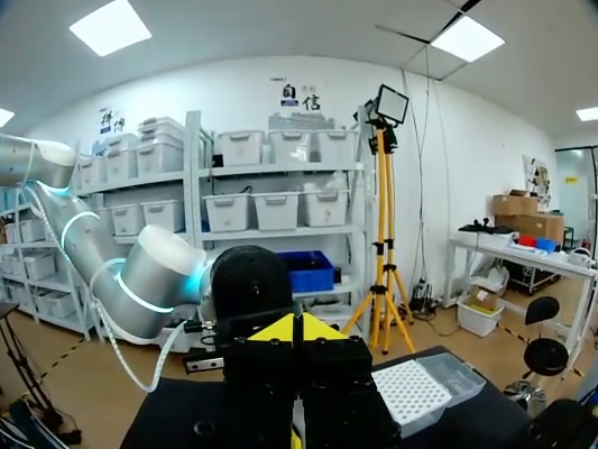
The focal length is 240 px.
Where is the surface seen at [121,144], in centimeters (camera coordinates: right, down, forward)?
(-133.1, -61.4, 133.8)

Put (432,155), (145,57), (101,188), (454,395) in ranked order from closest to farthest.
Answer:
(454,395)
(101,188)
(145,57)
(432,155)

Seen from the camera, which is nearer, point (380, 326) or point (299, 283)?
point (299, 283)

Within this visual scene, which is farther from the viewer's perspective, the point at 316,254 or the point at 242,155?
the point at 316,254

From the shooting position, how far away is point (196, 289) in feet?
0.965

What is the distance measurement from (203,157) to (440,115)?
2.547m

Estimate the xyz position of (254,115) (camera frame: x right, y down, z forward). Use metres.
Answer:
(-0.403, -0.985, 1.946)

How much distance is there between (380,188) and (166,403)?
1.473m

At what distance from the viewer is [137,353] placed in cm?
139.0

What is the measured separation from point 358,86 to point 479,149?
181.0 centimetres

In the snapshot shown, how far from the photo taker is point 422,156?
2193 millimetres

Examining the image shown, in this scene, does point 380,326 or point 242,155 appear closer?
point 242,155

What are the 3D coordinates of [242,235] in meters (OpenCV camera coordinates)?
(-0.353, 0.066, 1.462)

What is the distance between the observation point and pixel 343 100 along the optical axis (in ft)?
6.661

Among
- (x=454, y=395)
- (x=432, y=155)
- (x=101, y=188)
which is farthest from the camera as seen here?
(x=432, y=155)

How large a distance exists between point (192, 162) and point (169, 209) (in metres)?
0.355

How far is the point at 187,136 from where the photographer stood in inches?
55.01

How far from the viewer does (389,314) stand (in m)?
1.560

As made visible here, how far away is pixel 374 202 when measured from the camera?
1.496 meters

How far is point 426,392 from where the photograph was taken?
26.2cm

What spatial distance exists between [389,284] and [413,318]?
27.16 inches

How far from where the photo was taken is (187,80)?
183.4 centimetres

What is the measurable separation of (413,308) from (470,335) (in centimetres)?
73.3
